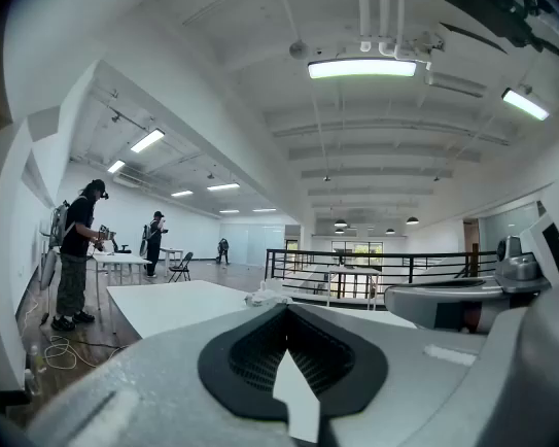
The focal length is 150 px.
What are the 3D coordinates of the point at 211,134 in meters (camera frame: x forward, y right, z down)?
(1.448, -0.711, -0.940)

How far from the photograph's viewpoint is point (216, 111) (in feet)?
4.80

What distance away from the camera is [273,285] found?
565mm

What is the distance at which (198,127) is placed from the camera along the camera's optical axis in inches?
50.01

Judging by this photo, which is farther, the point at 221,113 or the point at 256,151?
the point at 256,151

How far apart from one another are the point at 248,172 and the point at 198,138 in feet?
2.88

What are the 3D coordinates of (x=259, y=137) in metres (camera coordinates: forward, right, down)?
(2.357, -0.319, -1.402)

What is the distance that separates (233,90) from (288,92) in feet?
2.58

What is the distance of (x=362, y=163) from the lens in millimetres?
3694

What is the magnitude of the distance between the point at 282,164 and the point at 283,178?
0.32m

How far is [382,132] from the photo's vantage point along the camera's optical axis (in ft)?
8.01

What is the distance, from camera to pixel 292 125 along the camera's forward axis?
2377mm

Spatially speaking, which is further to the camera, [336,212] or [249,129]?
[336,212]

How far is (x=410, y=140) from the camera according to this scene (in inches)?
94.62

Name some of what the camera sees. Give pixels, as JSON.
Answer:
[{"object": "black railing", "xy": [363, 268]}]

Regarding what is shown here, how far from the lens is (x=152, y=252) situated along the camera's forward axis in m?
3.15

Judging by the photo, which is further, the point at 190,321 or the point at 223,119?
the point at 223,119

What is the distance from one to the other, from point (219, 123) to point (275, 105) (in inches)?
44.91
